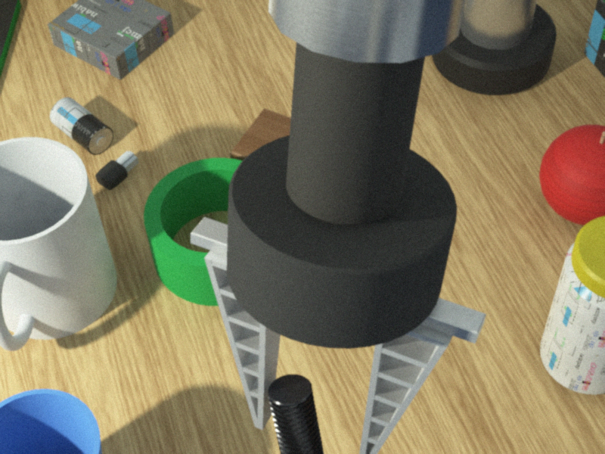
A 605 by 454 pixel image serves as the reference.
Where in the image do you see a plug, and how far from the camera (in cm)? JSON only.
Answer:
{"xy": [116, 170], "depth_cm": 78.1}

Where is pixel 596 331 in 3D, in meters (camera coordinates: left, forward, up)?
(-0.176, 0.600, -0.063)

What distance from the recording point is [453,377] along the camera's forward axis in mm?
672

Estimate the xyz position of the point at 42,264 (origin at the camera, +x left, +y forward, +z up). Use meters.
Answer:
(0.165, 0.637, -0.024)

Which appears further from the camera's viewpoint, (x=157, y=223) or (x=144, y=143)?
(x=144, y=143)

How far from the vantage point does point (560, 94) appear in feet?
2.739

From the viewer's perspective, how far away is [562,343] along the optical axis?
63.1cm

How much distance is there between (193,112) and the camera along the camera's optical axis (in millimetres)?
835

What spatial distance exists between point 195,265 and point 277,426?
0.251 metres

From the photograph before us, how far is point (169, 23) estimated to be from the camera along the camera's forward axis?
0.883 meters

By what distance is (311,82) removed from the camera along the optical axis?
12.27 inches

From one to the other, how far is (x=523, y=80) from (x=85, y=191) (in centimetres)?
38.2

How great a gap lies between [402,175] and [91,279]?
0.387m

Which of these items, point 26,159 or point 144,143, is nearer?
point 26,159

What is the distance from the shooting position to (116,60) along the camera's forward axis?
845 millimetres

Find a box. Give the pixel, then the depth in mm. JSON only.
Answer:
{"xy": [112, 32], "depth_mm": 862}

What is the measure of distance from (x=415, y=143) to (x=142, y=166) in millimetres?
220

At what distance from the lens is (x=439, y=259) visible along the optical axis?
0.347 meters

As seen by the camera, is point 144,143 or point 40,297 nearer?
point 40,297
